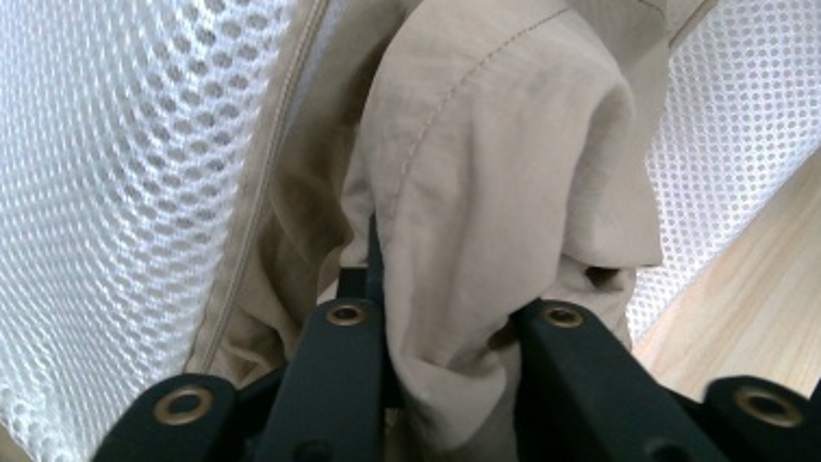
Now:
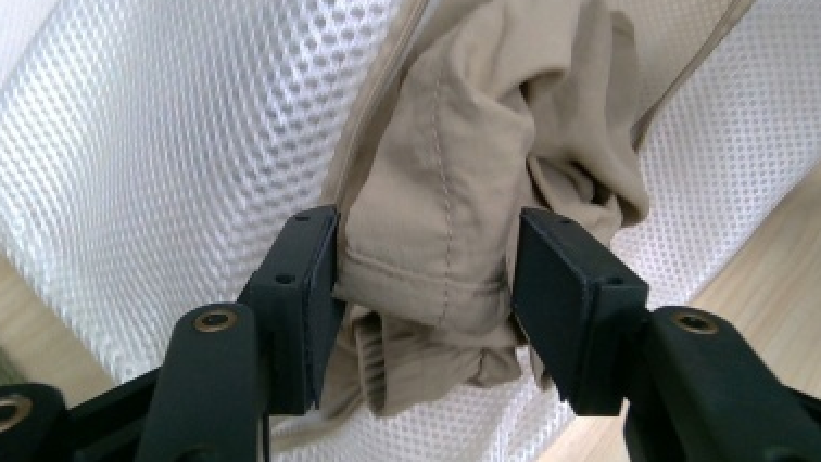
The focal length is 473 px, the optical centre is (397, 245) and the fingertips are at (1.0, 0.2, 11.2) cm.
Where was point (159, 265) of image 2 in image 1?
[44, 279]
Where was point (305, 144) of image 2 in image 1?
[205, 125]
